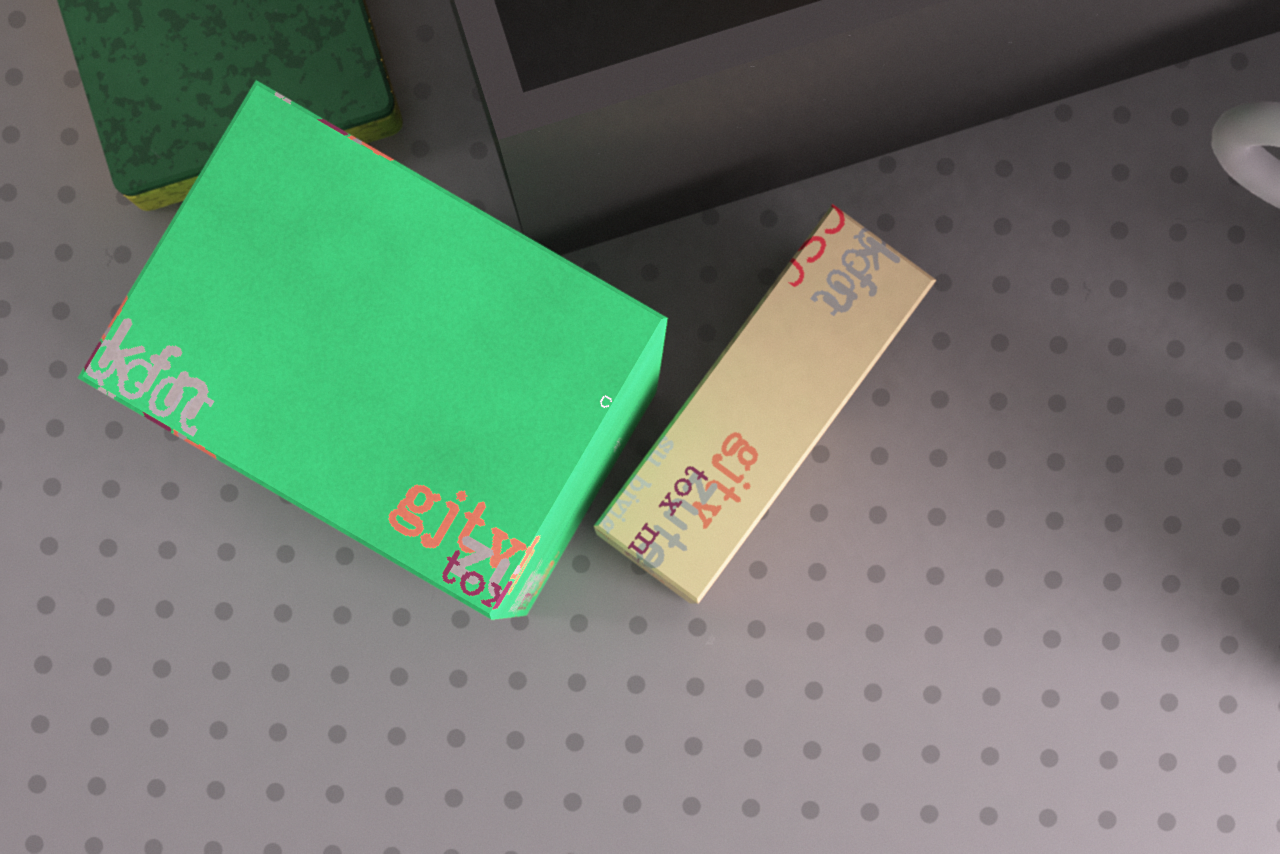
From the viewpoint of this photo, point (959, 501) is 63 cm away.
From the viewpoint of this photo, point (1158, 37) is 58 cm away.
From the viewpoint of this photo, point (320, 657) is 63 cm away.
